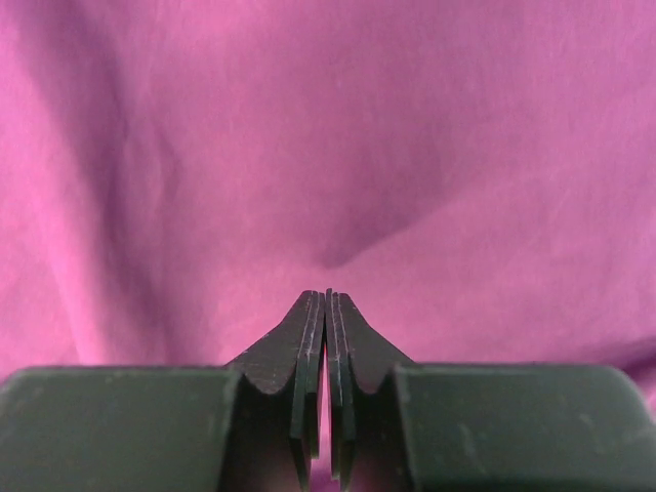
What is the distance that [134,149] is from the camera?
0.129 metres

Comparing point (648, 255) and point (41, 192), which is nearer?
point (41, 192)

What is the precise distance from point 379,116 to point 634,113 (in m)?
0.097

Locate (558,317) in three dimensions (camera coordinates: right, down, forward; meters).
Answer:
(0.112, 0.035, 0.193)

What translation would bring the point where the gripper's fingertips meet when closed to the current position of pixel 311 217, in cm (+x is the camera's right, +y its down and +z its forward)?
(-0.3, -2.9, 0.0)

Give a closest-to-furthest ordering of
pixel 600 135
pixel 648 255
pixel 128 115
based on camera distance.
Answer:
1. pixel 128 115
2. pixel 600 135
3. pixel 648 255

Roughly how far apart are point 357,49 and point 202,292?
104 mm

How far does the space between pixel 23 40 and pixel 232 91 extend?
0.190ft

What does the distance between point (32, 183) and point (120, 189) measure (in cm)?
2.8

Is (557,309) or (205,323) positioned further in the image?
(557,309)

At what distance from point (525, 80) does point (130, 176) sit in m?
0.137

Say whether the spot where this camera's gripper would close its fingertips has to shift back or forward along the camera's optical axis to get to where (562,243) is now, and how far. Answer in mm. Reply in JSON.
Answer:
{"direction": "forward", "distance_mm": 24}

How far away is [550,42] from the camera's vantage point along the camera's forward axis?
132mm

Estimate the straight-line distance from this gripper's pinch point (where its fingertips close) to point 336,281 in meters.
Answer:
0.017

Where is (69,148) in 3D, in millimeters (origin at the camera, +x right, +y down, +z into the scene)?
(-81, -31, 126)

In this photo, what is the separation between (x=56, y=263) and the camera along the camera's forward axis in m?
0.145

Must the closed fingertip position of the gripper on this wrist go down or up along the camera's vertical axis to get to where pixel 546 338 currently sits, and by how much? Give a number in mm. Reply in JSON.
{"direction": "down", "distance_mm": 28}

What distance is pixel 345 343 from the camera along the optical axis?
9.2cm

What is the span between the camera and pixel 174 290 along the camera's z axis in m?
0.156

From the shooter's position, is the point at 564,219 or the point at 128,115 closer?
the point at 128,115

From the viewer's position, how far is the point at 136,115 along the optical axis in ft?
0.408

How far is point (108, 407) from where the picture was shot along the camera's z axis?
1.23 inches

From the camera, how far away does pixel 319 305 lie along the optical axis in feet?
0.404

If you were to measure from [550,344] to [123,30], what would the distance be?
221 mm

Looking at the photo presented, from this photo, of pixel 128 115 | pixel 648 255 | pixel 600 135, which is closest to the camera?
pixel 128 115

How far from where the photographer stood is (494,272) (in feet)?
0.575

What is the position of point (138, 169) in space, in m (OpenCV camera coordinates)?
(-0.061, -0.025, 0.132)
